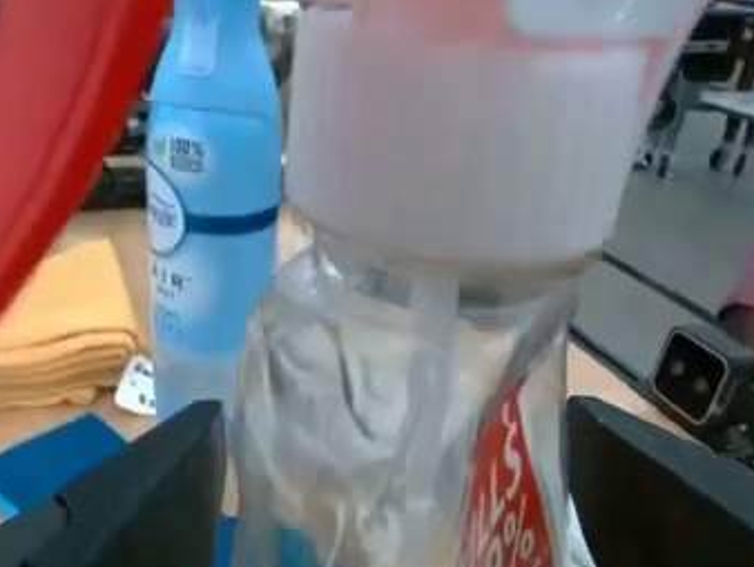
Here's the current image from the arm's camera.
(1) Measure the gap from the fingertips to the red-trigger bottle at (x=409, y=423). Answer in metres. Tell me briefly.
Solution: The gap from the gripper tips to the red-trigger bottle at (x=409, y=423) is around 0.025 m.
